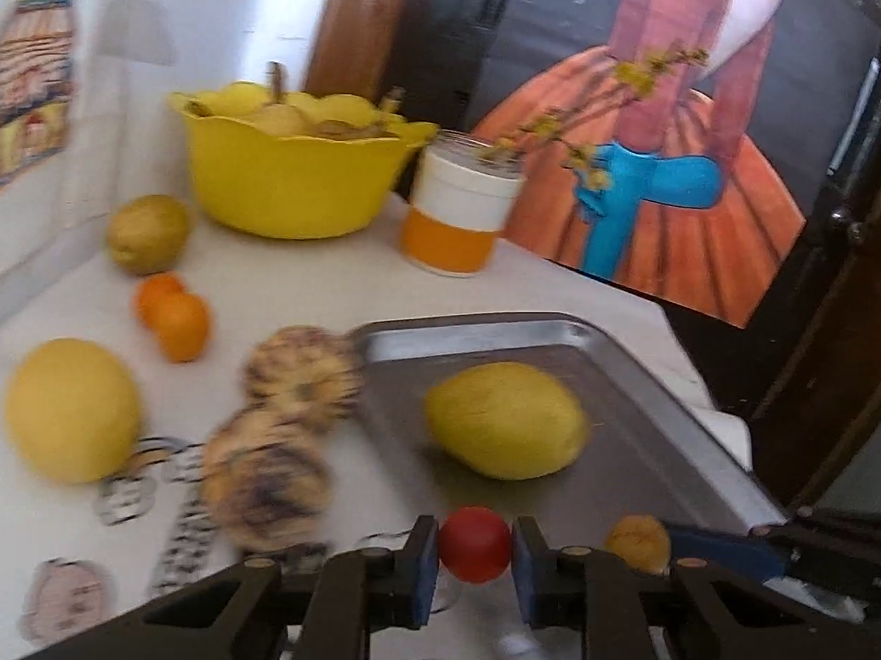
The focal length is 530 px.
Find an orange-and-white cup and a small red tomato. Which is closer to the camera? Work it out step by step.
Orange-and-white cup: pixel (464, 195), depth ≈ 37.1 cm
Small red tomato: pixel (476, 535), depth ≈ 14.3 cm
Depths: 14.3 < 37.1
Closer: small red tomato
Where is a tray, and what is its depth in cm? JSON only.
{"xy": [650, 459], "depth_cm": 29.9}
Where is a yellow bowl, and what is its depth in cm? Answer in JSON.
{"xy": [258, 182], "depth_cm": 31.5}
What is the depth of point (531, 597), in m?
0.10
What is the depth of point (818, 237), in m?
0.76
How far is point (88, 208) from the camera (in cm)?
25.9
